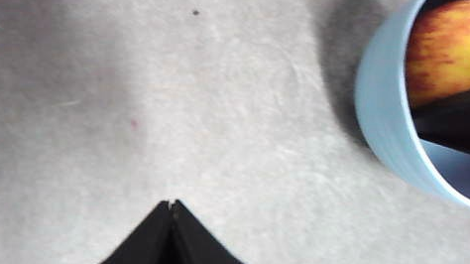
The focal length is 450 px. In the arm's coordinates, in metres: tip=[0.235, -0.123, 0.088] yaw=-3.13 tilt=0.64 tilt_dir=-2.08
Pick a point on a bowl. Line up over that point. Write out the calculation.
Bowl: at (380, 103)
Going straight down, the gripper lands at: (111, 212)
Offset right in the image ~ 0.122 m
Offset up in the image ~ 0.051 m
Image right, in the arm's axes = (cos(yaw), sin(yaw)) = (cos(-3.13), sin(-3.13)) = (-1.000, -0.012)
Image up, in the arm's axes = (-sin(yaw), cos(yaw)) = (0.012, -1.000)
Move = offset right * image right + offset up * image up = 0.122 * (-1.000, -0.012) + 0.051 * (0.012, -1.000) = (-0.121, -0.052) m
Target = tip + move = (0.235, -0.123) + (-0.121, -0.052) = (0.114, -0.175) m
Length of the move = sqrt((-0.121)**2 + (-0.052)**2) = 0.132 m
Lined up before moving (within 0.02 m)? 0.132 >= 0.02, so no
